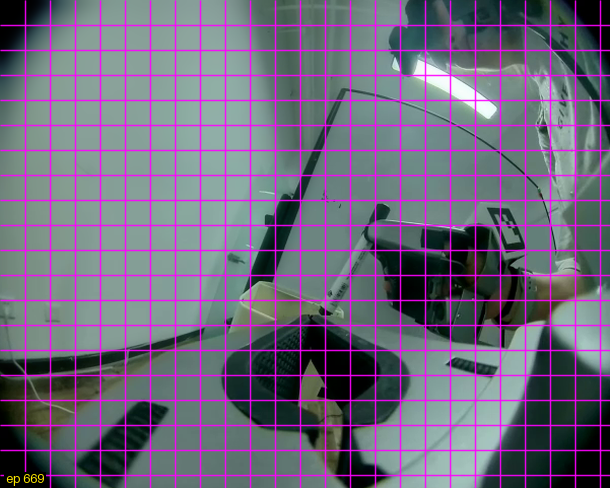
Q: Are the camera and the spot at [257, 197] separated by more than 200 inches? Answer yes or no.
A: no
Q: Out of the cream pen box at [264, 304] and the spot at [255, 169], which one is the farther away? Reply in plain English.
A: Checking the cream pen box at [264, 304] against the spot at [255, 169], the farther from the camera turns out to be the spot at [255, 169].
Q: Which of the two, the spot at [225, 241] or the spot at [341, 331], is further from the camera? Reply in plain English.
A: In this photo, of the spot at [225, 241] and the spot at [341, 331], the more distant one is the spot at [225, 241].
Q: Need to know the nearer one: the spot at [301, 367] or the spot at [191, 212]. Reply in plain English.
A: Looking at the spot at [301, 367] and the spot at [191, 212], what sits nearer the lens is the spot at [301, 367].
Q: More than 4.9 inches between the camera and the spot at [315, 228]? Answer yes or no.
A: yes
